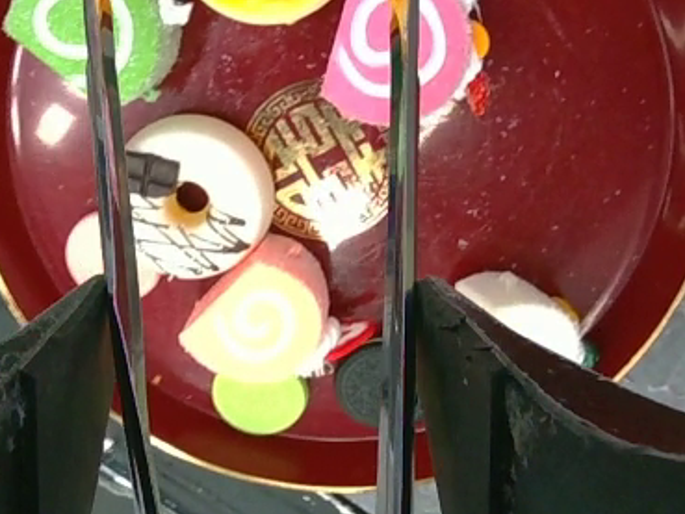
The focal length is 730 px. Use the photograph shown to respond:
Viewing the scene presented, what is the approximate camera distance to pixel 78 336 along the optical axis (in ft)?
0.378

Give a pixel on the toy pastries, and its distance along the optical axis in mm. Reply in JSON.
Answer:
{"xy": [193, 195], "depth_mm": 303}

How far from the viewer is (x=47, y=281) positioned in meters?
0.328

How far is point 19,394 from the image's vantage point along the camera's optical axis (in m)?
0.089

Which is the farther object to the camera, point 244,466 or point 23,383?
point 244,466

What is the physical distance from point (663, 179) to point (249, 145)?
0.169 m

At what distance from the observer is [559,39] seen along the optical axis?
0.940 feet

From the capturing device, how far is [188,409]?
35.3cm

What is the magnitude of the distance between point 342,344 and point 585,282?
0.355ft

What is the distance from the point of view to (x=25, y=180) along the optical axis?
1.027 feet

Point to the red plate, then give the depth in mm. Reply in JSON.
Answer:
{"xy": [611, 130], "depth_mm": 300}

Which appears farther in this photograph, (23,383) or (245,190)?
(245,190)

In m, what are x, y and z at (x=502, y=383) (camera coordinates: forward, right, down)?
(0.096, 0.020, 0.016)

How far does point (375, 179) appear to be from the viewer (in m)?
0.310

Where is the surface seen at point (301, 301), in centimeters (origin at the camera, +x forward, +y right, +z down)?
(29.4, -1.7, 1.8)

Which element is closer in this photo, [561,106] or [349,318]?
[561,106]

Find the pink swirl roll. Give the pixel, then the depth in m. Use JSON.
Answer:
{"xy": [435, 56], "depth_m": 0.256}

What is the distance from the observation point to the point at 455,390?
0.118 meters

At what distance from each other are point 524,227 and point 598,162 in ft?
0.130

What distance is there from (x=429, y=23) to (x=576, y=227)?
0.380 ft
